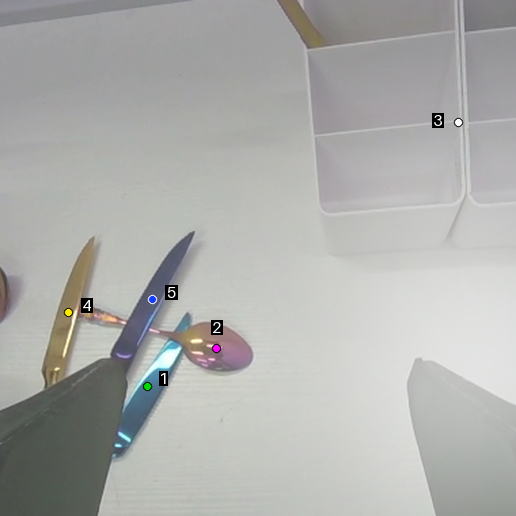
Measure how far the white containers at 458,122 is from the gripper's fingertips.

10.0 inches.

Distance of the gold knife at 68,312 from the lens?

16.9 inches.

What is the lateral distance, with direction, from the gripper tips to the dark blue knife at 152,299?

Left 3.4 inches.

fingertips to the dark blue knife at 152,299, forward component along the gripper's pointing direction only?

7.5 inches.

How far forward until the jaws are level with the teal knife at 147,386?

5.1 inches.

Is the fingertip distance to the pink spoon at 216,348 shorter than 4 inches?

No.

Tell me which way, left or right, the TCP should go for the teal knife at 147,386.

Left.

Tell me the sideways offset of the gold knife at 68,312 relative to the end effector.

Left 6.2 inches.

